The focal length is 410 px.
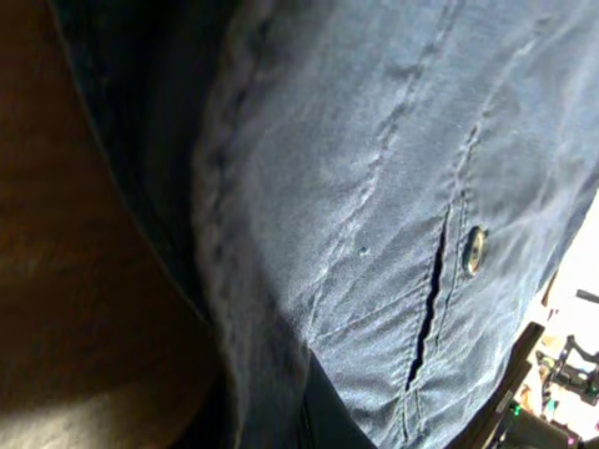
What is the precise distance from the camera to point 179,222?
0.063m

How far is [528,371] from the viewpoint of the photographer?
536mm

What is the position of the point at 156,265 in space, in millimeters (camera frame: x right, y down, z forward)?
(-22, 6, 61)

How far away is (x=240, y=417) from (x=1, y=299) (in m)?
0.045

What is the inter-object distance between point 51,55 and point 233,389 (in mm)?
59

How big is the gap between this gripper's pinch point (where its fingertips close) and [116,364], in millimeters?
41

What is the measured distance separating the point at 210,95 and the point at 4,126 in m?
0.027

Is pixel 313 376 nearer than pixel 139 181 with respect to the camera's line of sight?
No

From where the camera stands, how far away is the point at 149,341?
65mm

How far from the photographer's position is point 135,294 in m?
0.060

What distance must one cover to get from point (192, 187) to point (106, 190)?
13 mm

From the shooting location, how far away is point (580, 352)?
5.159 ft

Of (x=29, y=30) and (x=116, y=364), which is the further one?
(x=116, y=364)

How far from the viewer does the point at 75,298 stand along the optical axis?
0.053m

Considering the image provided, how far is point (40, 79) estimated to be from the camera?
4.3cm

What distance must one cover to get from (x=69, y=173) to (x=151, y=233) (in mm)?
15

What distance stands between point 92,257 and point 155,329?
0.018 m

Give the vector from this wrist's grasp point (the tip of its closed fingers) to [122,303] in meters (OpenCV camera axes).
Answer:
(-0.019, -0.022, -0.036)

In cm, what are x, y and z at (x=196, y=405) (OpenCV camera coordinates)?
(-2.1, 3.6, 7.9)

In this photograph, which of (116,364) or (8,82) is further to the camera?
(116,364)

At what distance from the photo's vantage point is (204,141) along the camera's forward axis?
61 mm

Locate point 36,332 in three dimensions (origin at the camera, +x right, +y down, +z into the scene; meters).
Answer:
(-0.035, 0.014, 0.051)

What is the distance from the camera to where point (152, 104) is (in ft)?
0.179
